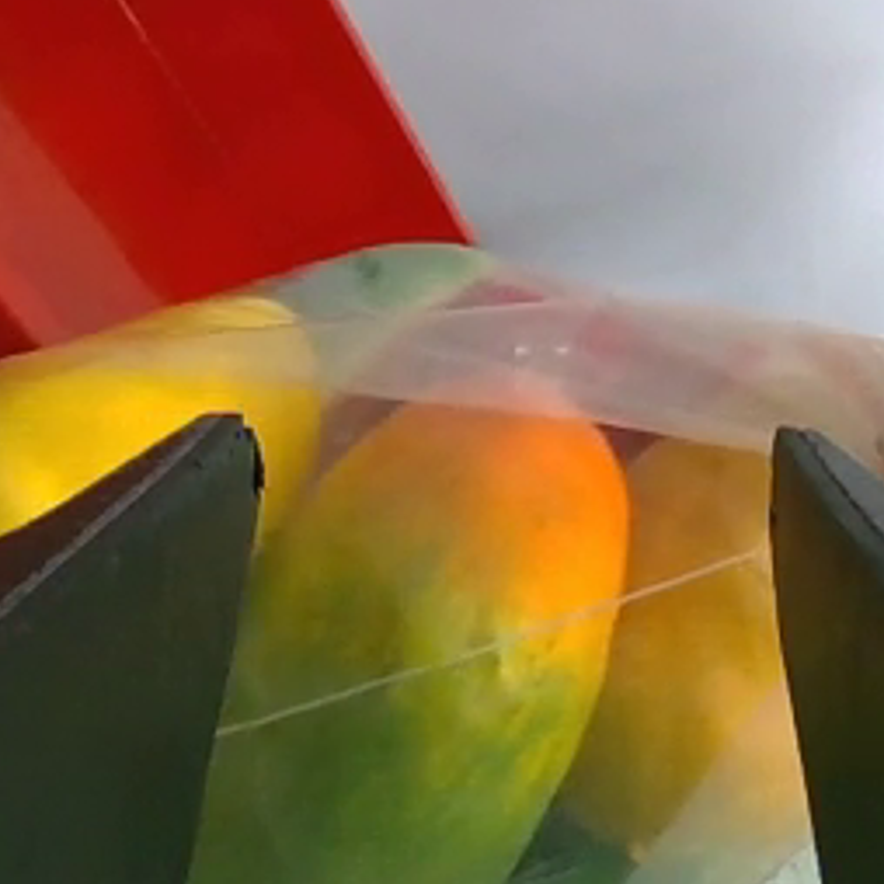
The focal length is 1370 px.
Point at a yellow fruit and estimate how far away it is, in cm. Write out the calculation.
Pixel: (690, 715)
Edges: (676, 443), (685, 808)
Size in the image = sqrt((685 - 676)^2 + (808 - 443)^2) = 365 px
Actual size ≈ 5.3 cm
Distance = focal length * actual size / size in the image = 1370 * 5.3 / 365 = 19.9 cm
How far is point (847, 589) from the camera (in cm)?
11.2
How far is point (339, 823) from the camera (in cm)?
18.3
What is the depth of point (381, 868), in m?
0.183
